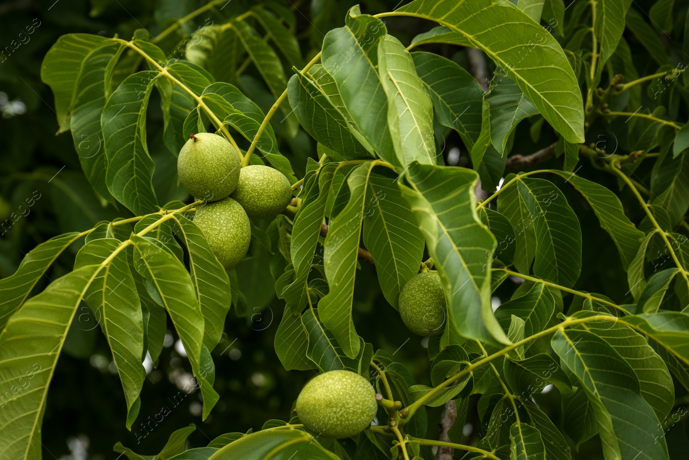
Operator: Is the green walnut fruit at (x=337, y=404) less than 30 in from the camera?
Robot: Yes
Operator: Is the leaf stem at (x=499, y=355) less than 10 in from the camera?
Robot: No
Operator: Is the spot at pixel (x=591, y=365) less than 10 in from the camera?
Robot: No
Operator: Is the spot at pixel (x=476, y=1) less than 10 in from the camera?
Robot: No
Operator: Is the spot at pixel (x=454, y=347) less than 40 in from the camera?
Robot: Yes
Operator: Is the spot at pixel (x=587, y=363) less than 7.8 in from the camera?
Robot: No
